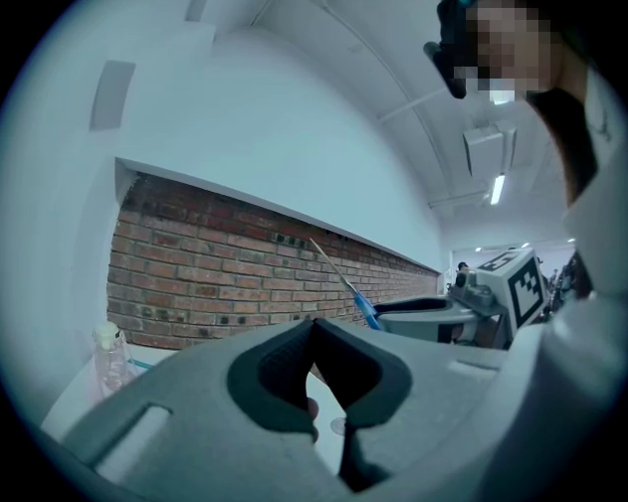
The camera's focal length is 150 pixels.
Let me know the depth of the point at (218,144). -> 445 mm
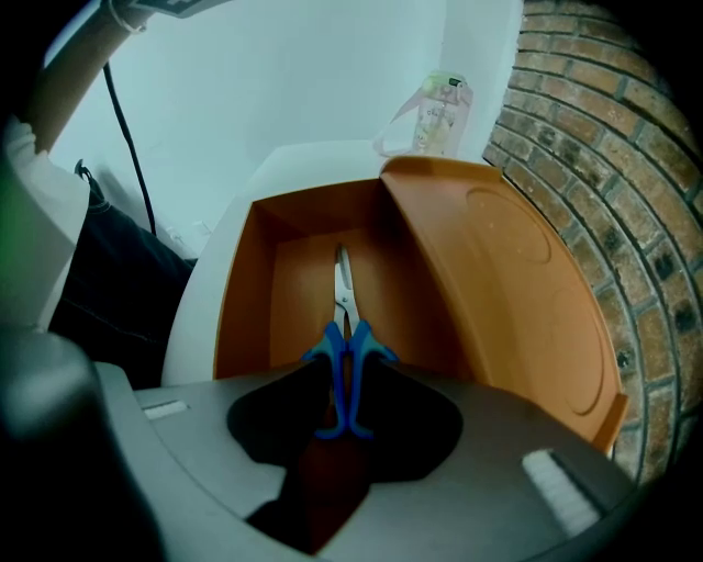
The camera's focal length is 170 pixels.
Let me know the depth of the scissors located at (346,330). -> 119 mm
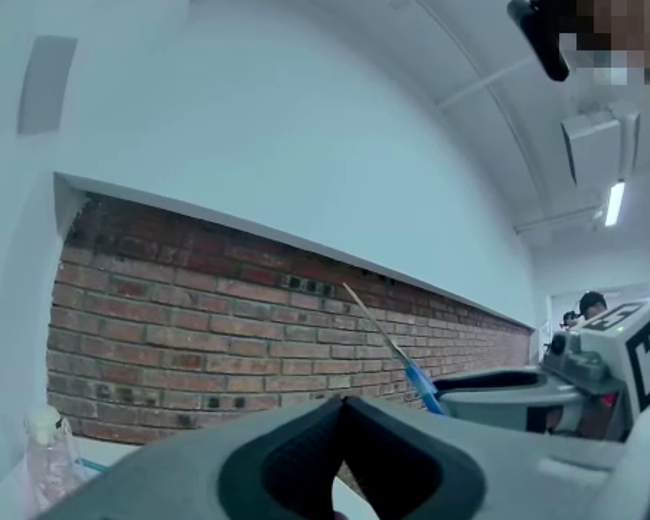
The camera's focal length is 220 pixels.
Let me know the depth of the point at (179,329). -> 547 mm
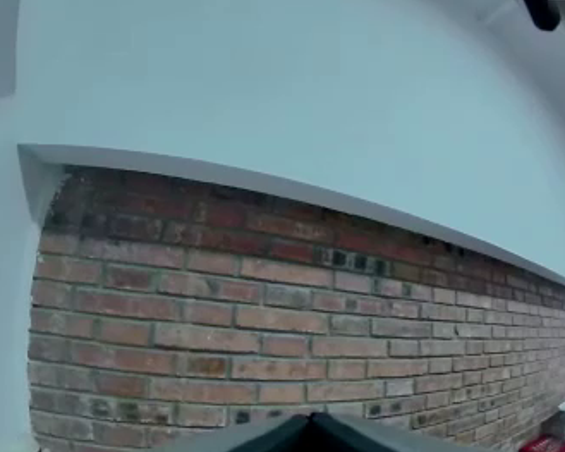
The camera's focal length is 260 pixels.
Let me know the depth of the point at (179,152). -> 491 mm
